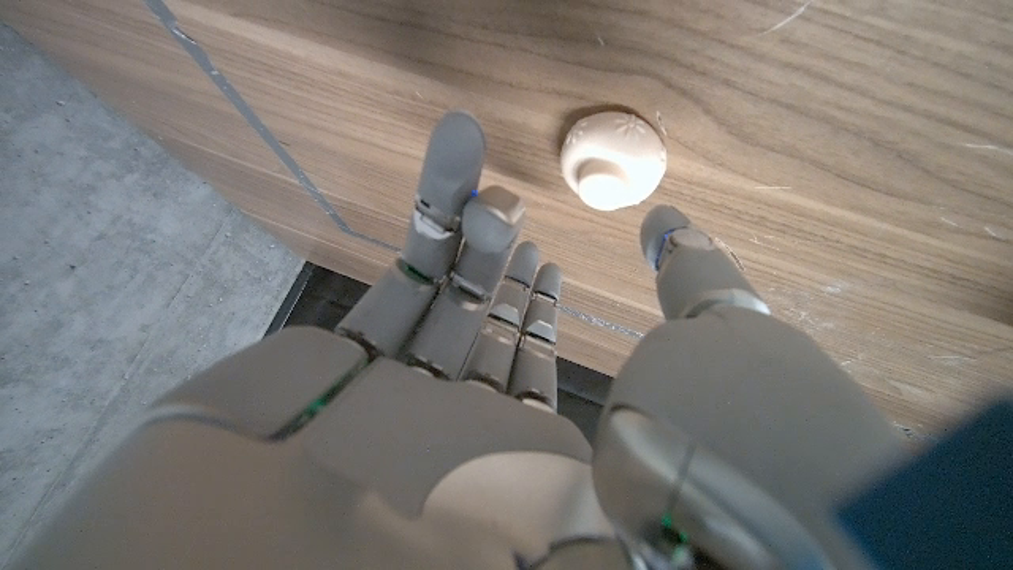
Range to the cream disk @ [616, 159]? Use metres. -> 0.161 metres.
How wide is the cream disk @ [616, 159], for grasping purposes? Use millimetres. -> 47 millimetres.
